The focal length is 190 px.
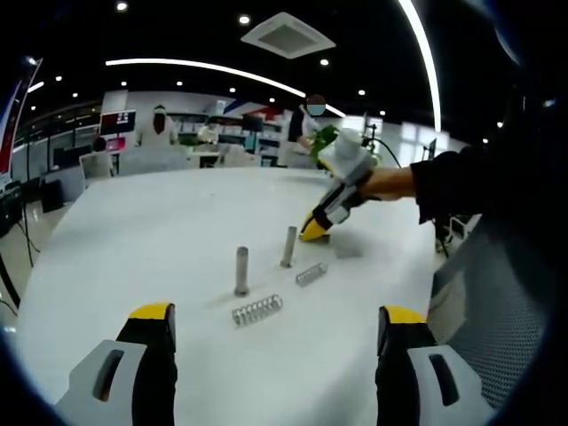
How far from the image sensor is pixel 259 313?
17.4 cm

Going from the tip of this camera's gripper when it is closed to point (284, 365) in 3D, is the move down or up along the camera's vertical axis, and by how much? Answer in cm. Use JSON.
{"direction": "down", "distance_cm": 6.1}

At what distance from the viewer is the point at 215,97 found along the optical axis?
4260mm

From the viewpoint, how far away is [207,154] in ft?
9.169

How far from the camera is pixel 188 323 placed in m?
0.144

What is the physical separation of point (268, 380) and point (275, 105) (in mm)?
6393

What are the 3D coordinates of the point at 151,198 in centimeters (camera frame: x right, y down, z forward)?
(-38.5, -6.4, 45.9)

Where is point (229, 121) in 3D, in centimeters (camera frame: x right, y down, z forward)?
(-142.5, -271.6, 451.8)

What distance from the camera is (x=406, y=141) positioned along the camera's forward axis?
154.67 inches

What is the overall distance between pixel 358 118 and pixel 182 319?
5973mm

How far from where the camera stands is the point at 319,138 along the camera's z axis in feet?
2.965

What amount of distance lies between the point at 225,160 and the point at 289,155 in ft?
4.778

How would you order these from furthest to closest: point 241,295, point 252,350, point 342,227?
point 342,227 → point 241,295 → point 252,350

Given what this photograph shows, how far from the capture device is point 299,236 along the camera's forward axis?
0.349 meters

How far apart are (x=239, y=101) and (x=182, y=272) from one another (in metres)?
5.807

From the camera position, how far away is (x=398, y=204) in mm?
840

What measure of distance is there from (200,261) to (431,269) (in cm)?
41.8

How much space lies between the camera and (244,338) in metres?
0.143

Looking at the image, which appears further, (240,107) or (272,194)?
(240,107)

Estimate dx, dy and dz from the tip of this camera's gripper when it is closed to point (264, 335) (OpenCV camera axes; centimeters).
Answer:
(-1.9, 4.8, 3.3)

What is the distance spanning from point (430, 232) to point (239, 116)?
547.7cm

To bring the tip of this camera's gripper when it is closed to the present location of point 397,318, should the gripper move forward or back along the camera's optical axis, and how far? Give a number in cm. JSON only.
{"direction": "back", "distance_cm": 3.9}

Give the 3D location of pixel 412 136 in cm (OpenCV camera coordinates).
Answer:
(351.4, -225.0, 377.0)

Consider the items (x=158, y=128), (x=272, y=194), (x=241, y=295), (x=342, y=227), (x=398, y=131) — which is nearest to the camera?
(x=241, y=295)

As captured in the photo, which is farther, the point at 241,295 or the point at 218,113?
the point at 218,113

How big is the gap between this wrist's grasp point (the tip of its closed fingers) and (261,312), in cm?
7.4

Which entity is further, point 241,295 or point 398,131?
point 398,131
